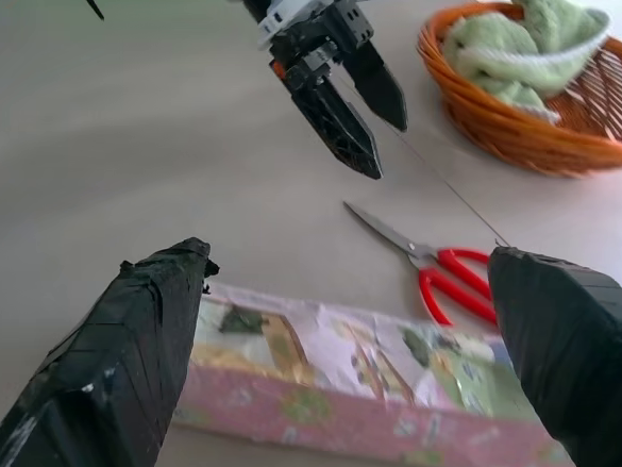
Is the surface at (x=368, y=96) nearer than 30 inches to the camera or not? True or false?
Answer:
True.
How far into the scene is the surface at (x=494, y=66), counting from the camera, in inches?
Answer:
15.6 inches.
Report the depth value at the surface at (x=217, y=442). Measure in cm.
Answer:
21.4 centimetres.
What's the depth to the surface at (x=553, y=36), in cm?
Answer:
42.5 centimetres.
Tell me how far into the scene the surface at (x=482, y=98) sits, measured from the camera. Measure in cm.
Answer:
35.0 centimetres.
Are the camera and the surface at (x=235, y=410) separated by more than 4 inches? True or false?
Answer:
True.
